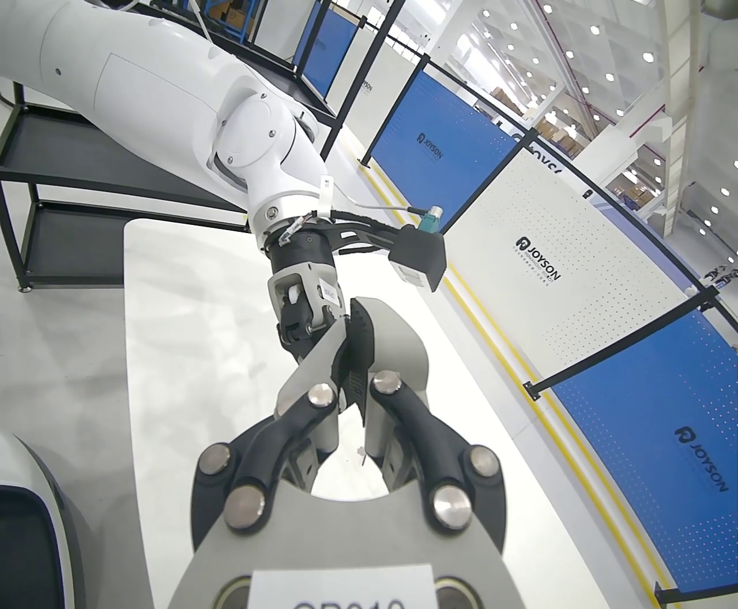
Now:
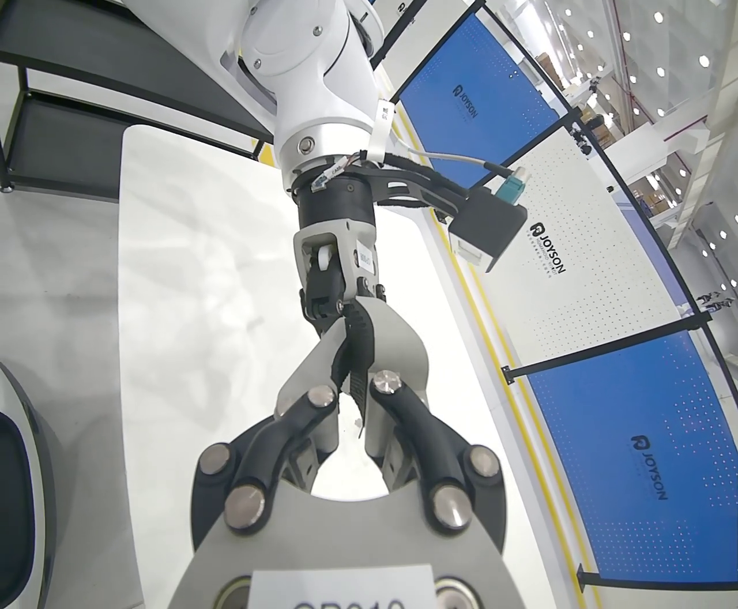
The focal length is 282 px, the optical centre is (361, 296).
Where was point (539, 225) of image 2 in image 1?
[524, 239]
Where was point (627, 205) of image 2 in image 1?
[604, 205]
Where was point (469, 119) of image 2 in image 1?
[437, 158]
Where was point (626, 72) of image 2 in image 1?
[577, 86]
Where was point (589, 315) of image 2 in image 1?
[596, 315]
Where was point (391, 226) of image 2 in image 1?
[373, 266]
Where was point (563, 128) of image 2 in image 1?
[523, 149]
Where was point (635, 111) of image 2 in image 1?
[595, 117]
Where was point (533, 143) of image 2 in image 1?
[499, 168]
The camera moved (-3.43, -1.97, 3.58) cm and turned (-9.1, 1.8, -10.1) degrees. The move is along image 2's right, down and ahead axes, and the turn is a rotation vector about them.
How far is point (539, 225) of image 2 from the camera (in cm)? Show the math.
In image 1: (524, 239)
Lens distortion: small
With the camera's turn undone = (524, 239) rotated by (9.1, -1.8, 10.1) degrees = (530, 222)
Shift in x = 530 - 539 = -9 px, too small to triangulate
Depth by eye ~ 155.4 cm
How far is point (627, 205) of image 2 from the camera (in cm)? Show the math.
In image 1: (604, 205)
Lens distortion: too large to triangulate
Depth by eye ~ 133.7 cm
